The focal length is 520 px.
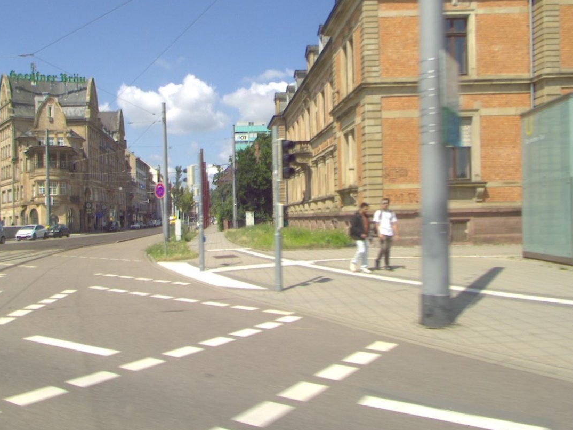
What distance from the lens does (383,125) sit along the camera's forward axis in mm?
22738

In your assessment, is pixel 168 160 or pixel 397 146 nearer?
pixel 397 146

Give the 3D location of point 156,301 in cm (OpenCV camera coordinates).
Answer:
(-253, 161, 990)

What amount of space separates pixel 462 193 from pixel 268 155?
44.0 meters

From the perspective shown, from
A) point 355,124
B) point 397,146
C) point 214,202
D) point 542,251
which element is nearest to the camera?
point 542,251

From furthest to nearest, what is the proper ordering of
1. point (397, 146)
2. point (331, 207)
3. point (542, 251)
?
1. point (331, 207)
2. point (397, 146)
3. point (542, 251)

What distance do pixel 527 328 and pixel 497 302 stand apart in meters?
1.98

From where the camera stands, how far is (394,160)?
22807mm

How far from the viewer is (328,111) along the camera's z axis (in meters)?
33.7

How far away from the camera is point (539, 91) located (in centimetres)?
2326

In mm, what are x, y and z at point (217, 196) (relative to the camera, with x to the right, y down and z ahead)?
(-10035, -2562, 74536)

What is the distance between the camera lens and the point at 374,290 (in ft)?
36.1

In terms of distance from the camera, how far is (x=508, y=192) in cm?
2341

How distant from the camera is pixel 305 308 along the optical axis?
9.40 metres

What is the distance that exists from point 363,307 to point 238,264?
8.21 meters

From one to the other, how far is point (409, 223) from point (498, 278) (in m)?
10.5

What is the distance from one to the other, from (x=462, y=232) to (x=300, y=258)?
28.0 ft

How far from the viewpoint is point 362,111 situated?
75.5 ft

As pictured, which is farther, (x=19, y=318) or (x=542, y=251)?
(x=542, y=251)

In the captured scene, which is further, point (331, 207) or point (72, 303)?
point (331, 207)

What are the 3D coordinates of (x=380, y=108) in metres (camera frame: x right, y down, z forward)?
(3.78, -4.25, 22.60)

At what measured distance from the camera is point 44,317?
7754mm

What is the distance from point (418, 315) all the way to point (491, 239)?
15753 mm
